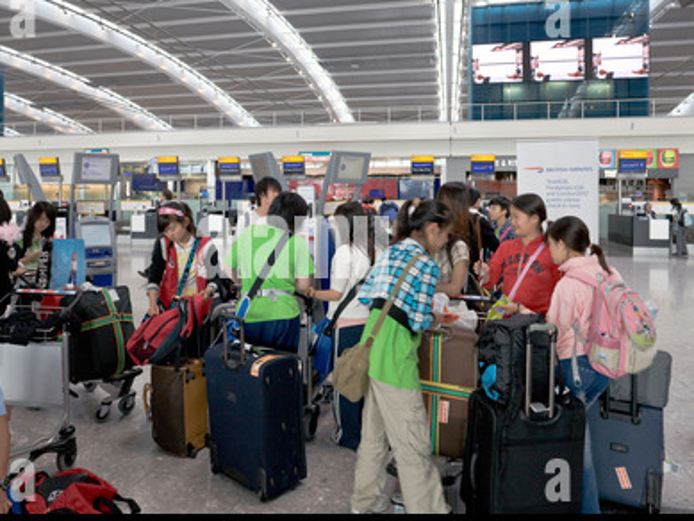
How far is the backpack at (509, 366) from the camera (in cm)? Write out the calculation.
Endpoints: (517, 313), (517, 408)
Physical size ≈ 35.2 cm
Size in pixels = 408 - 313 = 95 px
Focal length ≈ 620 px
Depth = focal length × physical size / size in pixels = 620 × 35.2 / 95 = 229.7 cm
